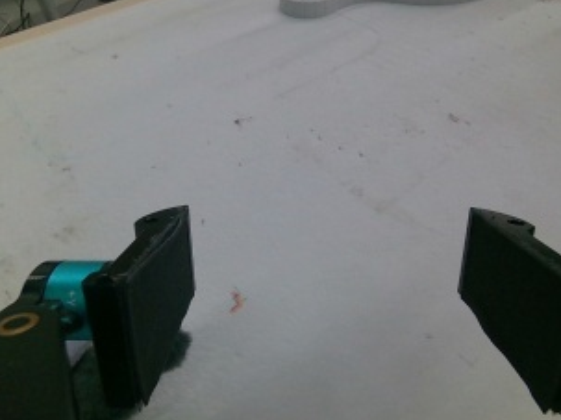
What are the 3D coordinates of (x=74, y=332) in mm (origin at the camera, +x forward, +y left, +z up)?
(76, 39, -23)

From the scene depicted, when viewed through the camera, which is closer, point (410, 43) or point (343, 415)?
point (343, 415)

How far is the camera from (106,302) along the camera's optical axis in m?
0.070

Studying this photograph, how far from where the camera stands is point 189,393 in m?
0.162

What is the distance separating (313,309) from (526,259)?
11.5 cm

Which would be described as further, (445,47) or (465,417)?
(445,47)

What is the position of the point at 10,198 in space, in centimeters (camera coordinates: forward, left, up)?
(24.4, 16.2, 0.7)

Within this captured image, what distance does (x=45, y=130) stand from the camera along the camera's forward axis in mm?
287

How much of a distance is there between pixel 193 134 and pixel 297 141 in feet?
0.233

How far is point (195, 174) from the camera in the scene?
24.7 centimetres

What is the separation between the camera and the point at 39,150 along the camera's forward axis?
272mm

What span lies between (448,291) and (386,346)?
4.2cm

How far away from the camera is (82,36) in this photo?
1.252ft

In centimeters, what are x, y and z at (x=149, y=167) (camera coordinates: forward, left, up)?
(25.4, 8.2, 2.7)

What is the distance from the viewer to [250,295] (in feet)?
0.623

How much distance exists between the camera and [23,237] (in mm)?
223

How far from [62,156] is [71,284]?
0.725 feet

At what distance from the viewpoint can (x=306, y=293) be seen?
18.9 centimetres

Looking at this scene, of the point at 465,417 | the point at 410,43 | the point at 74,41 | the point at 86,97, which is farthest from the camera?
the point at 74,41

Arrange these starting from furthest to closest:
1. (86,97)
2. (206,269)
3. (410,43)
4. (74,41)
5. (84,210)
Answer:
(74,41) > (410,43) > (86,97) > (84,210) > (206,269)

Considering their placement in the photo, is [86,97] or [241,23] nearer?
[86,97]

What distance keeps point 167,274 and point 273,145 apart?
18.3 cm

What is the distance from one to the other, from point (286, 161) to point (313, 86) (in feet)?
0.280
